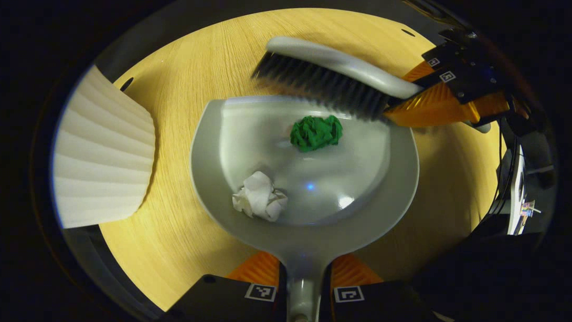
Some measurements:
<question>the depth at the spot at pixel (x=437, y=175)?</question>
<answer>15.3 cm.</answer>
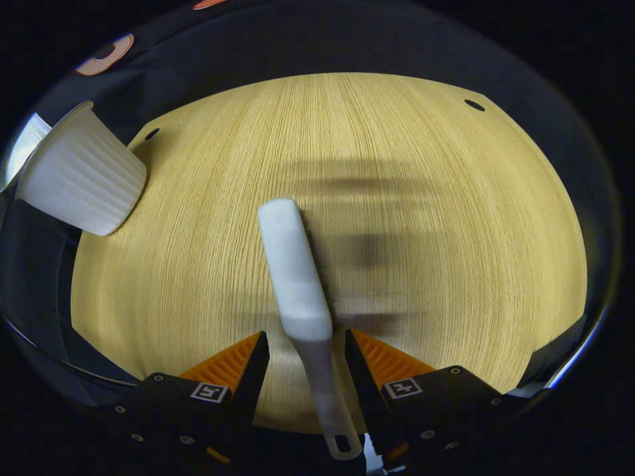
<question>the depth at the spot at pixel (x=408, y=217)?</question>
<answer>20.7 cm.</answer>
